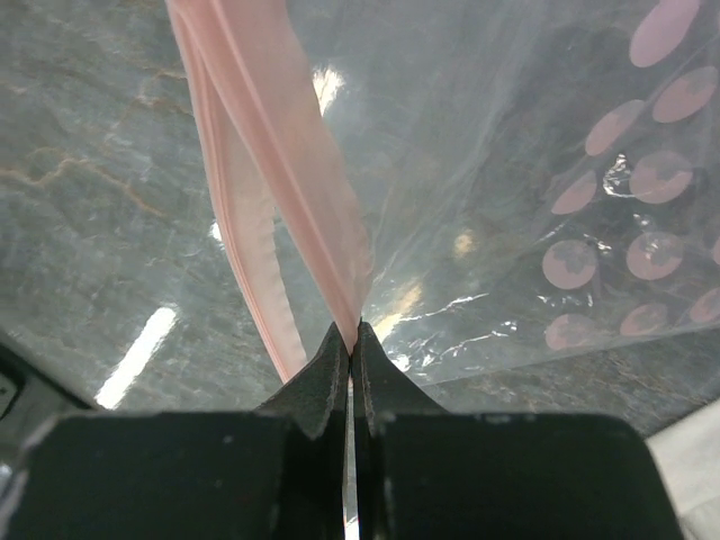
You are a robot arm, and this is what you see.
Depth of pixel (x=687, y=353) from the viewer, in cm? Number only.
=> 28.2
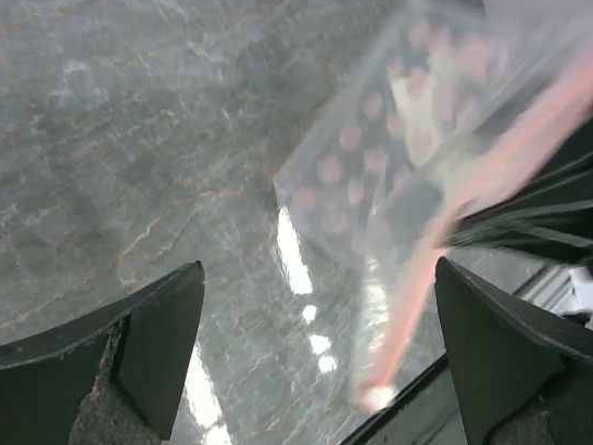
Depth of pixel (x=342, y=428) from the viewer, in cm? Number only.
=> 46.6
